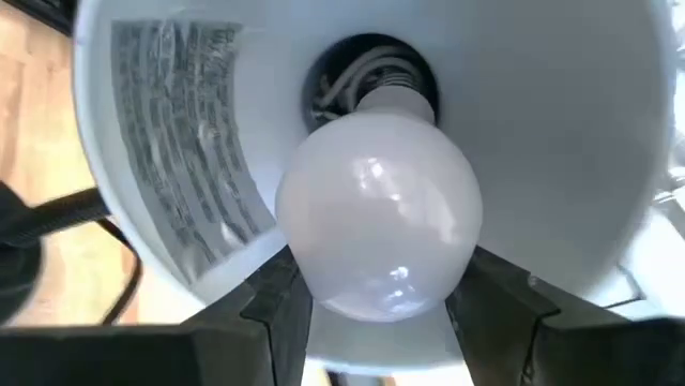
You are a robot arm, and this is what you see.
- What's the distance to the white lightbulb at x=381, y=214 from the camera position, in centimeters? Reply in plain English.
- In camera coordinates, the white lightbulb at x=381, y=214 has a depth of 7.2 cm.
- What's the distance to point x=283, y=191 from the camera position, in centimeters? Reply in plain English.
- In camera coordinates, point x=283, y=191 has a depth of 8.1 cm.
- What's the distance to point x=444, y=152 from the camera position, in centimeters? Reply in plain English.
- In camera coordinates, point x=444, y=152 has a depth of 7.7 cm.
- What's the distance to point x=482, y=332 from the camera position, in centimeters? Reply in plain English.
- In camera coordinates, point x=482, y=332 has a depth of 7.8 cm.
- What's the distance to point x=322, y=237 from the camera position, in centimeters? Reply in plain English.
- In camera coordinates, point x=322, y=237 has a depth of 7.5 cm.
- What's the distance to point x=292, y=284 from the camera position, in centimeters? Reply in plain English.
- In camera coordinates, point x=292, y=284 has a depth of 7.7 cm.
